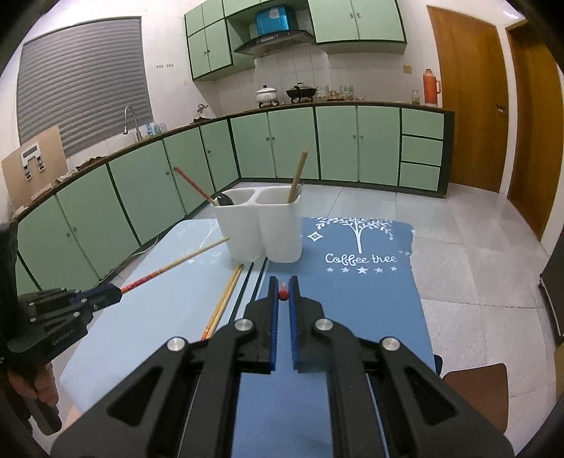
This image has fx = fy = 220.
Q: I need to know which of point (413,148) and point (152,130) is farther from the camera.
A: Point (152,130).
Q: What's the difference between how far point (277,92) is and how far point (424,257) is from the camera, in metres?
A: 1.12 meters.
Q: How far away does point (334,206) sit from the point where this was shot, in metres?
A: 1.62 meters.
Q: What's the z-distance of point (443,266) from the camera, in metres?
A: 0.93 meters.
Q: what depth is point (414,239) at
Use metres.
A: 1.15 meters.
